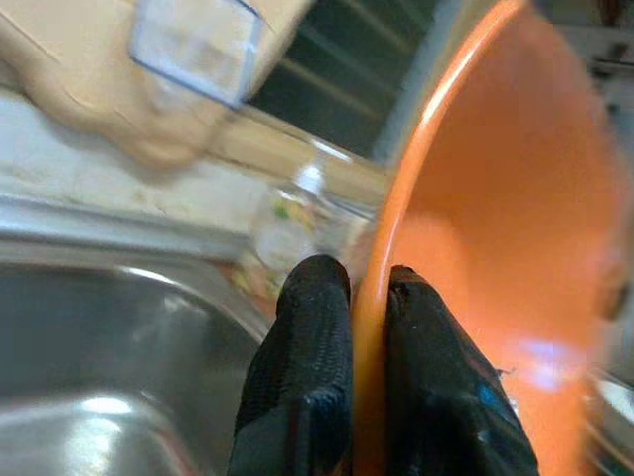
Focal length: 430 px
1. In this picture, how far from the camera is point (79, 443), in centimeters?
37.4
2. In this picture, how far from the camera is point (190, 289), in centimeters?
41.0
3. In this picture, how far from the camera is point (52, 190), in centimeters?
40.0
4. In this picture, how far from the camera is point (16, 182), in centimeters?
37.8
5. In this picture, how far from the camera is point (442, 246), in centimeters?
15.3
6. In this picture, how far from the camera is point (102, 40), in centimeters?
36.6
